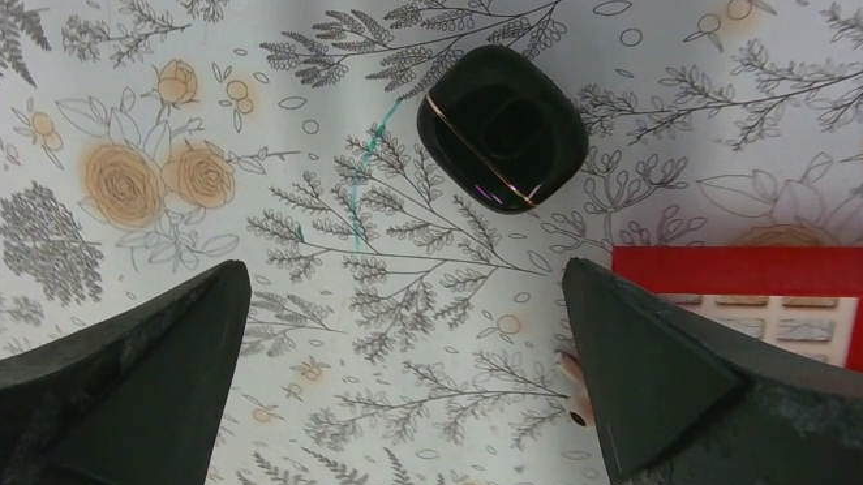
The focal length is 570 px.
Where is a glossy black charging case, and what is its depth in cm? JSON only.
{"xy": [498, 121], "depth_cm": 17.6}
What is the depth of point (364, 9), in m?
0.196
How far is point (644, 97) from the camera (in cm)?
18.6
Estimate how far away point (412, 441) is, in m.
0.260
